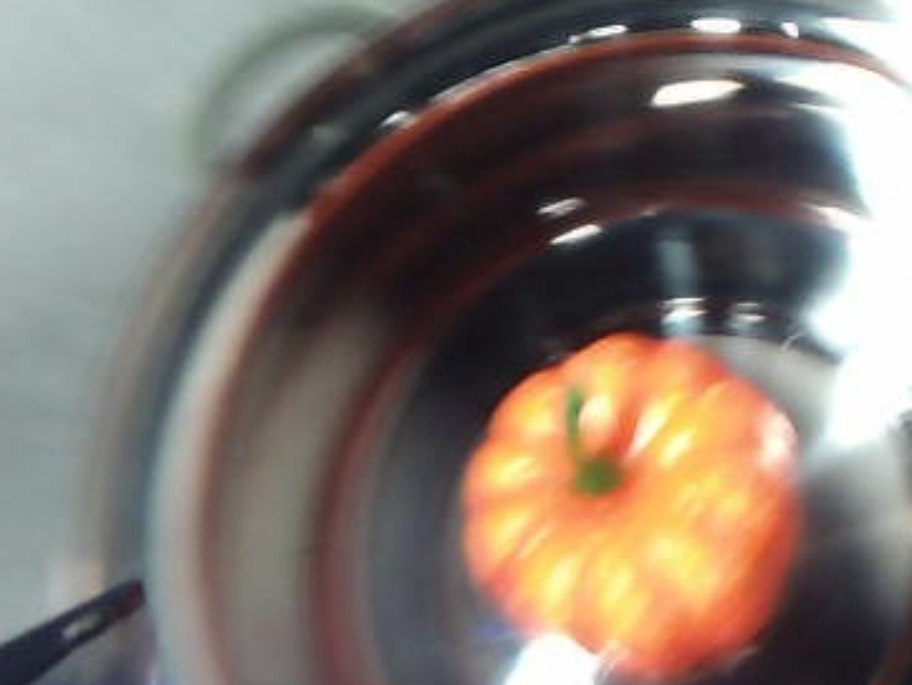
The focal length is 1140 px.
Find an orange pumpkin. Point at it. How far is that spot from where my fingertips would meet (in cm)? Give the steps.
Where the fingertips would meet: at (554, 613), depth ≈ 13.4 cm
Orange pumpkin: at (632, 501), depth ≈ 24.9 cm
Ahead = object depth − fingertip depth = 24.9 − 13.4 = 11.5 cm
Right of the fingertips ≈ 1.7 cm
Down from the fingertips ≈ -0.2 cm
Distance = √(ahead² + right² + down²) = √(11.5² + 1.7² + (-0.2)²) = 11.6 cm
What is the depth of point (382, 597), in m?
0.29
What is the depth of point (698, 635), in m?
0.25
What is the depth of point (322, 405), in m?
0.28
